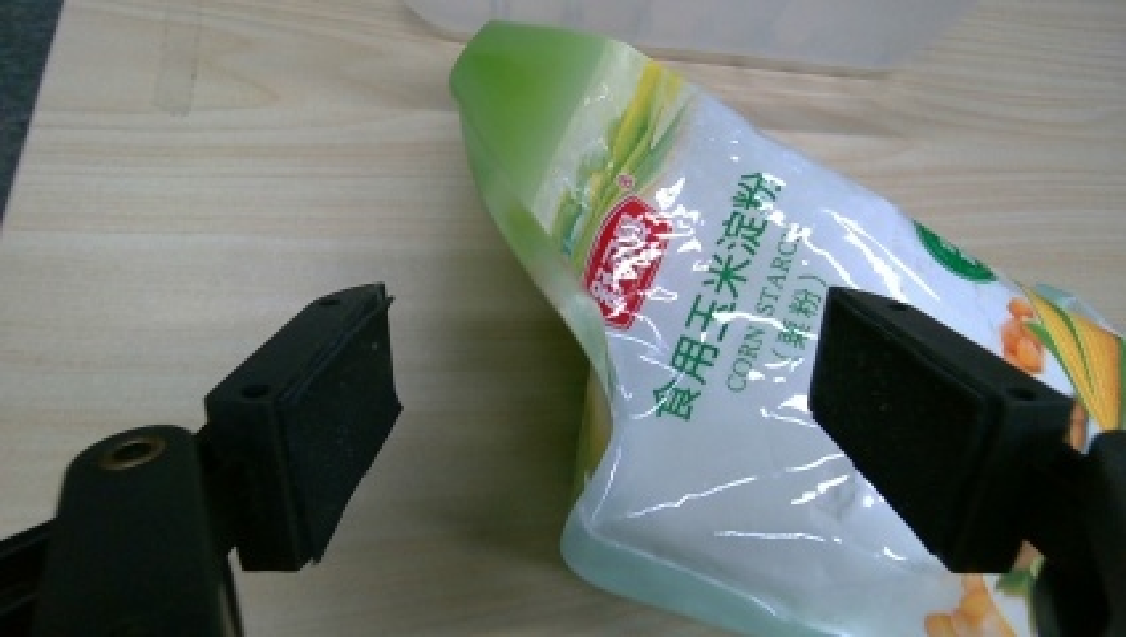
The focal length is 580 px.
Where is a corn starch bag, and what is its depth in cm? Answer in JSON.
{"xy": [686, 232], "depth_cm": 15.4}
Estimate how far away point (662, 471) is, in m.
0.13
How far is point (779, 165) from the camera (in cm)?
15.8
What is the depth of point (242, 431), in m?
0.07
